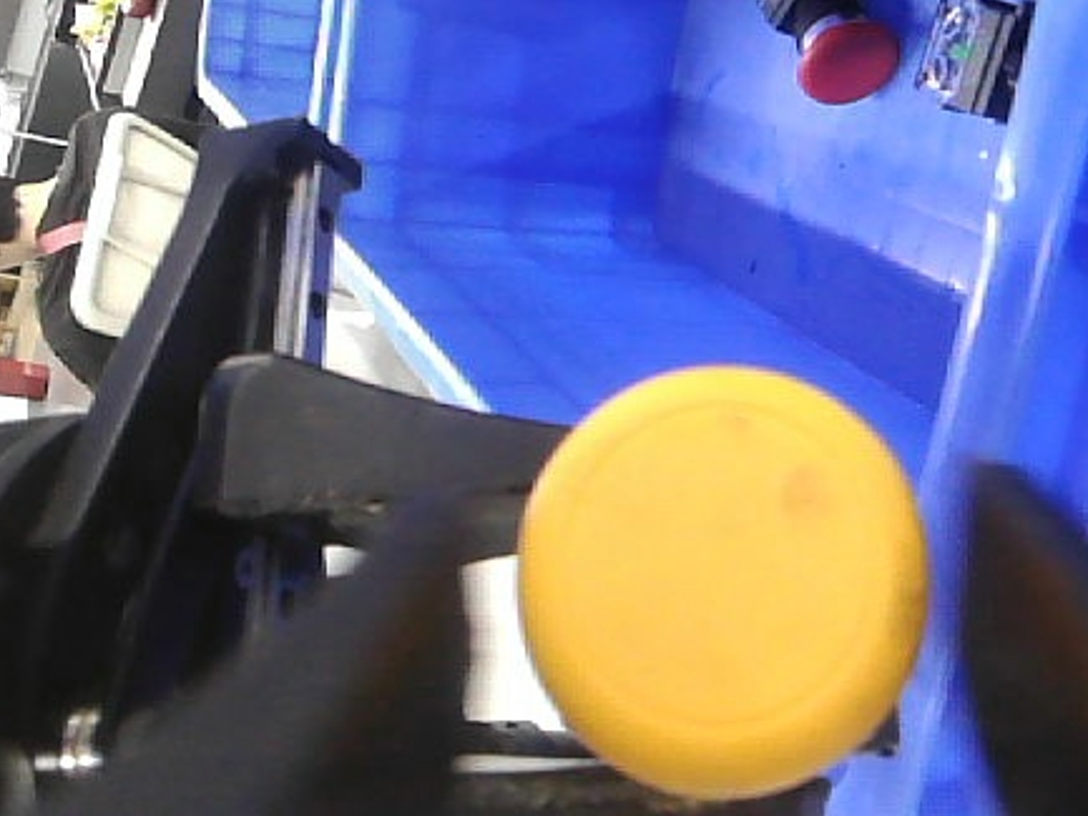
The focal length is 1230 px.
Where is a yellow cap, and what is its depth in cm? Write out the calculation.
Position in the image: (722, 553)
Edge pixels: (723, 367), (723, 797)
Apparent size = 797 − 367 = 430 px
Physical size ≈ 3.3 cm
Distance from the camera = focal length × physical size ÷ apparent size = 1230 × 3.3 ÷ 430 = 9.4 cm
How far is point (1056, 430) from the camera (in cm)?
17.3
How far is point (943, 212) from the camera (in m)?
0.405
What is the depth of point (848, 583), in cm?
9.9
